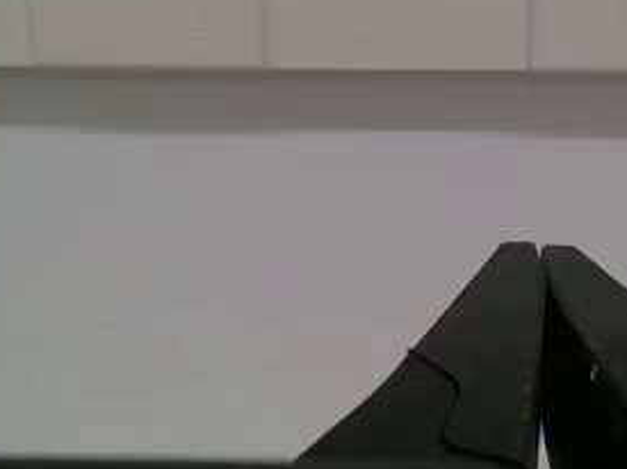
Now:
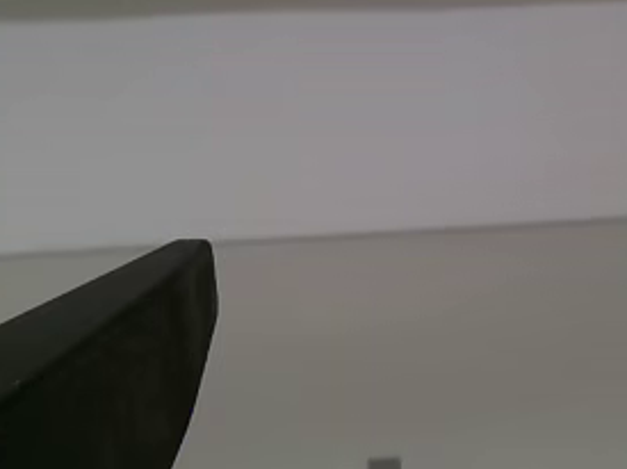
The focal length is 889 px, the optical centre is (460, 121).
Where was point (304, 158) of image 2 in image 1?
hidden
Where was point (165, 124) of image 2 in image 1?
[264, 281]
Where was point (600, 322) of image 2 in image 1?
out of view
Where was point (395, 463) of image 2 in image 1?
out of view
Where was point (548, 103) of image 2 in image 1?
out of view
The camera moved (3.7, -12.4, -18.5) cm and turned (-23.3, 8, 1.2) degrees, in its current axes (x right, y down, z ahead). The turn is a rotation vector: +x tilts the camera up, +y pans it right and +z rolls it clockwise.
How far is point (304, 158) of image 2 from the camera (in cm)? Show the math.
Match in image 1: hidden, so can't triangulate
Depth by eye ≈ 76.9 cm
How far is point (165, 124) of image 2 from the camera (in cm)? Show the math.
Match in image 1: (264, 281)
Lens distortion: small
Corrected for the turn = (264, 281) rotated by (23.3, -8, -1.2) degrees = (124, -82)
Shift in y = -82 - 124 = -206 px
Pixels from centre = -82 - 121 = -203 px
Depth = (focal length · move down - pixels from centre · move ahead) / shift = (889 · (-12.4) - (-203) · (-18.5)) / (-206) = (-11023.6 - 3755.5) / (-206) = -14779.1 / (-206) = 71.7 cm
